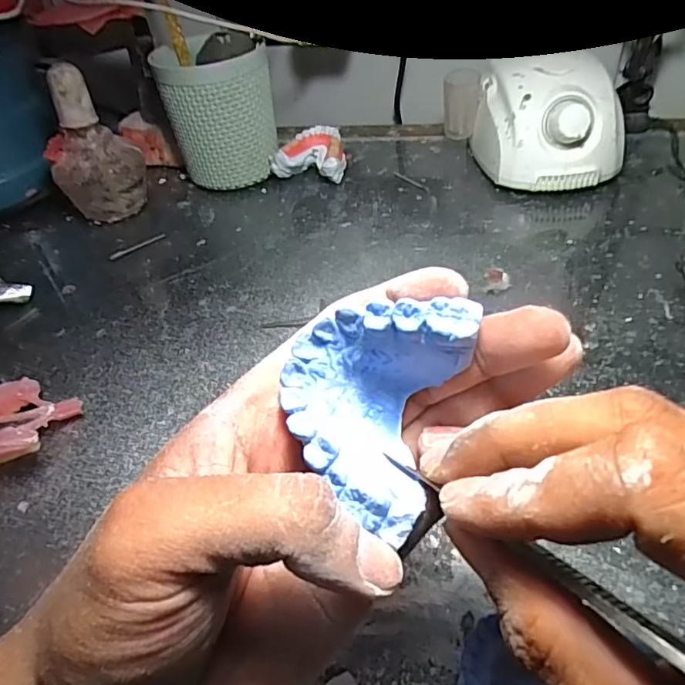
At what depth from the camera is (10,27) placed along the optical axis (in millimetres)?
453

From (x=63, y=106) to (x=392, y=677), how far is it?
17.31 inches

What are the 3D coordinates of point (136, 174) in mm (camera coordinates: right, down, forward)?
(-174, -141, 459)

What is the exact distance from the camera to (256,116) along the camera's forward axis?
460 millimetres

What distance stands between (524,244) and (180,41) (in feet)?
1.106

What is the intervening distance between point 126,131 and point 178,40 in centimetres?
10.8

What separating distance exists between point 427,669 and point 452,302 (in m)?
0.149

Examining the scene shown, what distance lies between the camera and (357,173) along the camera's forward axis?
0.502 meters

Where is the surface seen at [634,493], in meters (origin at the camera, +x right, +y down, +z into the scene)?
(0.051, 0.026, 0.095)

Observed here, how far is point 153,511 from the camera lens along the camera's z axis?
11.5 centimetres

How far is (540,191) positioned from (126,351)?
33.8cm

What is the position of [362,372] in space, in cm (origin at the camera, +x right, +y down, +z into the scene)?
(0.6, 0.9, 15.7)

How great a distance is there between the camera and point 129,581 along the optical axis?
4.36 inches

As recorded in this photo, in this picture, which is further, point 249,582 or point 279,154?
point 279,154

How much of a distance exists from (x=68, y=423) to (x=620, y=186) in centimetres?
44.2

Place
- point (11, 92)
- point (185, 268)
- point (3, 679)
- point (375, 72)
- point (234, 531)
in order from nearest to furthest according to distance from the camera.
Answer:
point (234, 531) < point (3, 679) < point (185, 268) < point (11, 92) < point (375, 72)

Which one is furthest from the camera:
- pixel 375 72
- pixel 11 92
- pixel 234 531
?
pixel 375 72

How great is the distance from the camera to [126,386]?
12.97 inches

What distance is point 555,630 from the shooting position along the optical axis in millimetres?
115

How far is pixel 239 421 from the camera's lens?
5.98 inches

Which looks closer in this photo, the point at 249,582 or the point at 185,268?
the point at 249,582

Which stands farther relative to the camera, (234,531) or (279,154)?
(279,154)

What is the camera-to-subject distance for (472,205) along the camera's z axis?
0.443 m
